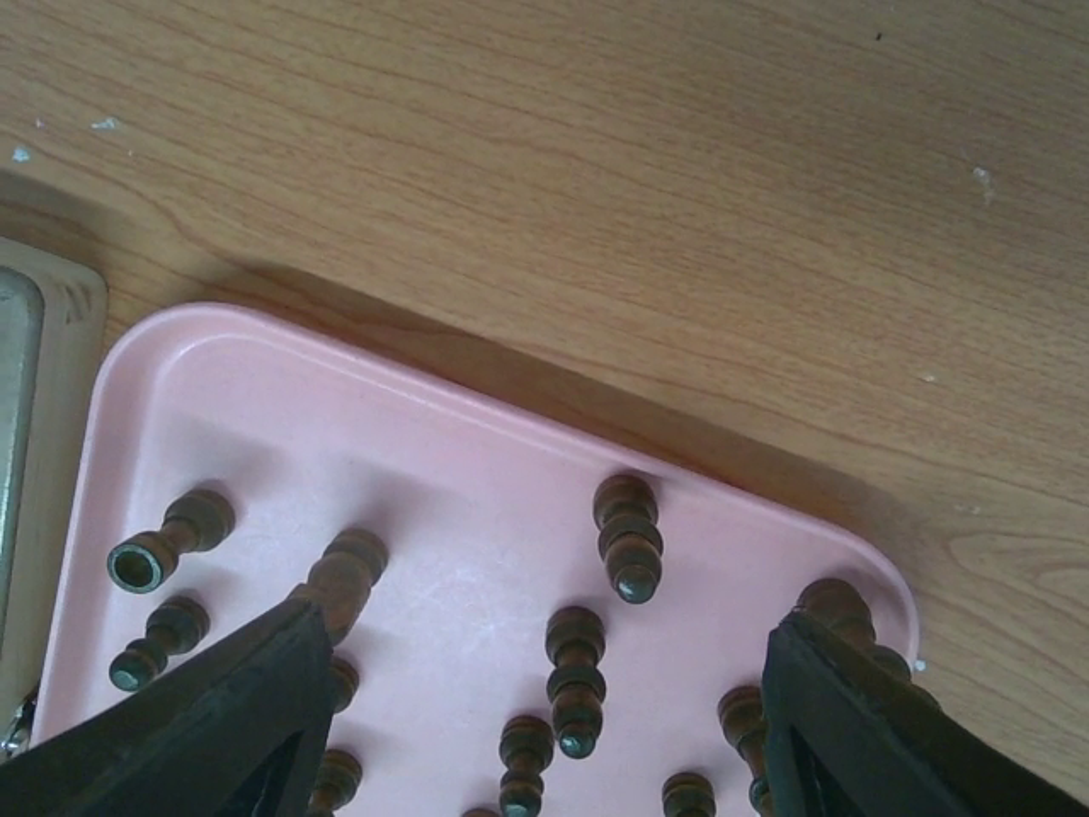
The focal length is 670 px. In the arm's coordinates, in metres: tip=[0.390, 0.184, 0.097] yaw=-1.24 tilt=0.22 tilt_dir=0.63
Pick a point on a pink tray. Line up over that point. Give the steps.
Pink tray: at (324, 438)
Where the gripper would land: (574, 463)
Offset right in the image: about -0.066 m
Offset up in the image: about 0.005 m
Image right, in the arm's axes = (cos(yaw), sin(yaw)) = (cos(-1.24), sin(-1.24)) = (0.325, -0.946)
Image up, in the arm's axes = (-sin(yaw), cos(yaw)) = (0.946, 0.325)
Move = offset right * image right + offset up * image up = -0.066 * (0.325, -0.946) + 0.005 * (0.946, 0.325) = (-0.017, 0.064) m
Target = tip + move = (0.390, 0.184) + (-0.017, 0.064) = (0.373, 0.248) m
Length of the move = sqrt((-0.017)^2 + 0.064^2) = 0.066 m
Lined up before the move (within 0.02 m)? 0.066 >= 0.02, so no
